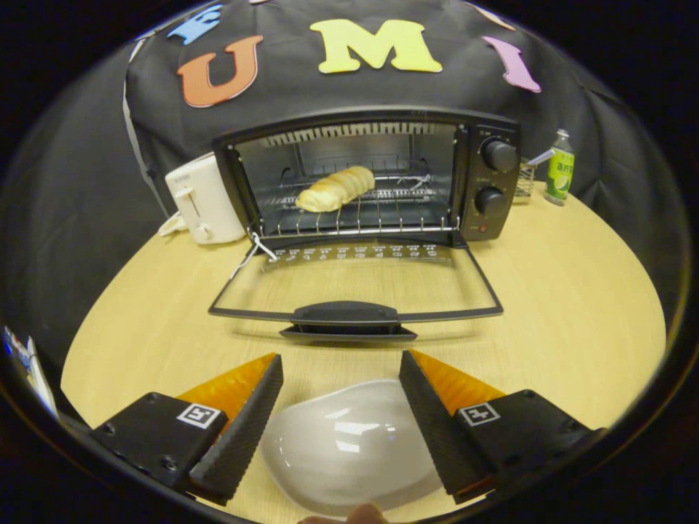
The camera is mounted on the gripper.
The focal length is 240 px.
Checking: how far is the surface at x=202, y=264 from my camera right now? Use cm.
That's 31.5 cm.
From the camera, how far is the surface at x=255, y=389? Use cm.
9.1 cm.
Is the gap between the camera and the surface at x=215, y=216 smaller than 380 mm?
Yep
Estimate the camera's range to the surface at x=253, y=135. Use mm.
The surface at x=253, y=135 sits about 185 mm away.
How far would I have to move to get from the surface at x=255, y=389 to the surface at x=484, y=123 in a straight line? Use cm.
Approximately 30.4 cm.
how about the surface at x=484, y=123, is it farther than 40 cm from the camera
Nope
